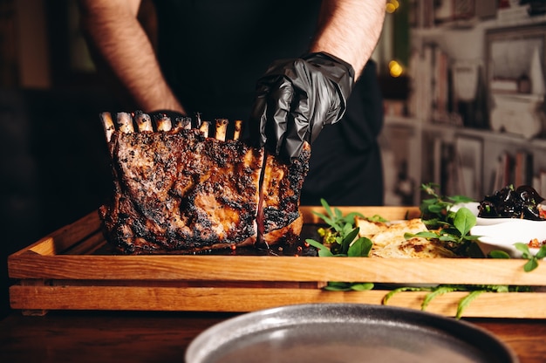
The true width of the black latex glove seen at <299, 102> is 0.100 metres.
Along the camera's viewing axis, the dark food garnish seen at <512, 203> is 1.128 metres out.
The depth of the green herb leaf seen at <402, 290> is 0.996 metres.
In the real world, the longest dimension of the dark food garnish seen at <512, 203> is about 0.082 metres.
